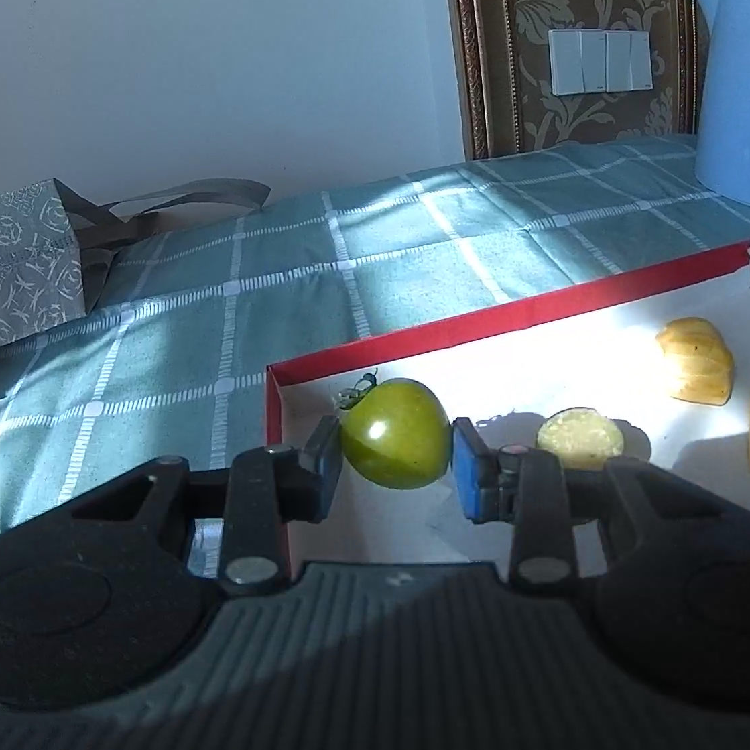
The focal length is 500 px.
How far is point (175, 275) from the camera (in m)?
0.396
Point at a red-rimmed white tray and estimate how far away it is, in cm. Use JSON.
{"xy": [509, 365], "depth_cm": 24.7}
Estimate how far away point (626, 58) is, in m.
0.579
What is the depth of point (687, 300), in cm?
26.4
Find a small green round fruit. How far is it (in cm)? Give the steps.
Pixel: (397, 431)
Endpoints: (360, 399), (441, 474)
Span in pixels = √((441 − 360)² + (474 − 399)²) = 110 px
Physical span ≈ 3.2 cm
Distance = focal length × physical span ÷ span in pixels = 500 × 3.2 ÷ 110 = 14.5 cm
